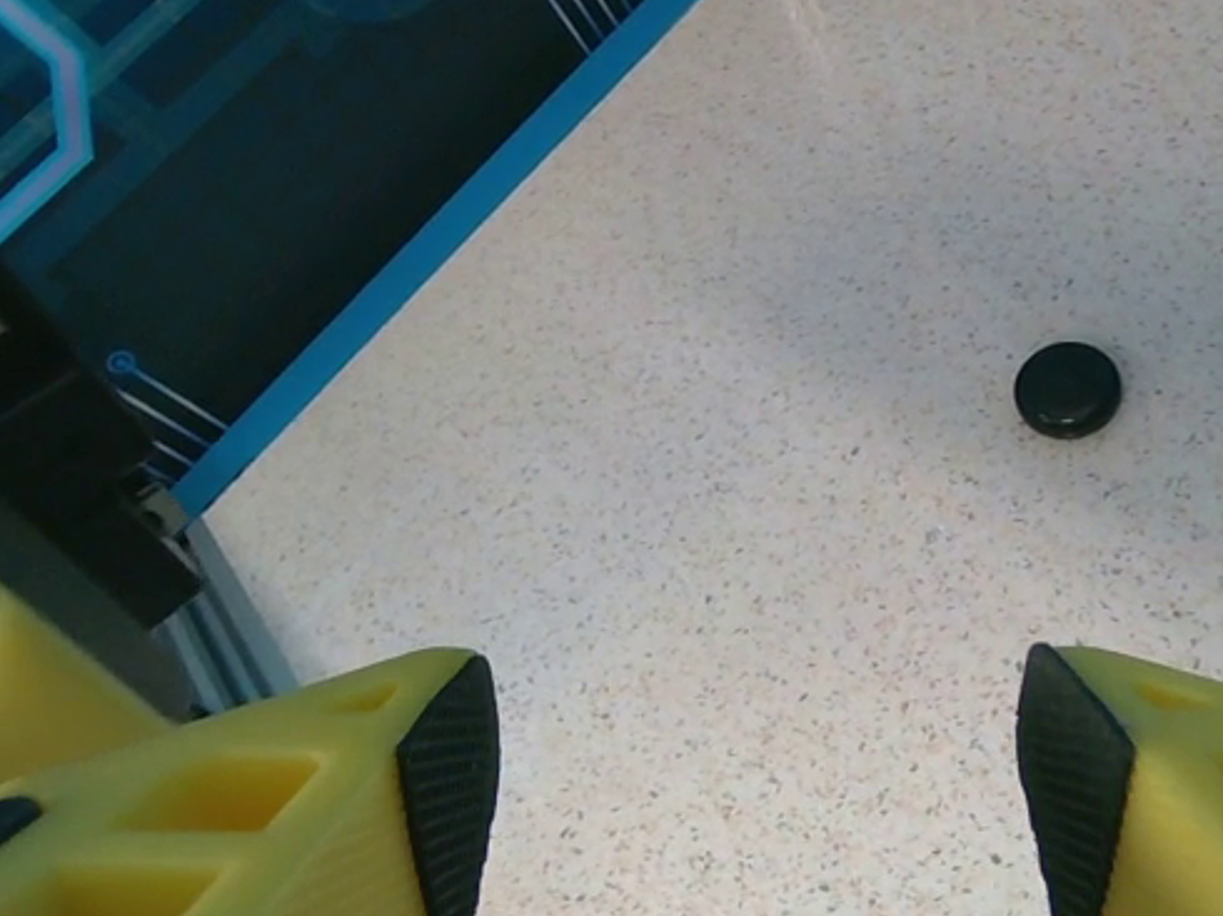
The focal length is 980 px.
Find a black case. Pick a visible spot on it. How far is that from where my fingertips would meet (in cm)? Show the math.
Where the fingertips would meet: at (756, 695), depth ≈ 9.3 cm
Black case: at (1069, 388), depth ≈ 45.4 cm
Ahead = object depth - fingertip depth = 45.4 - 9.3 = 36.1 cm
Right of the fingertips ≈ 15.1 cm
Down from the fingertips ≈ -0.8 cm
Straight-line distance = √(ahead² + right² + down²) = √(36.1² + 15.1² + (-0.8)²) = 39.1 cm
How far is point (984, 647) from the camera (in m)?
0.42
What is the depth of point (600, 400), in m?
0.60
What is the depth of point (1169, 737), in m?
0.07
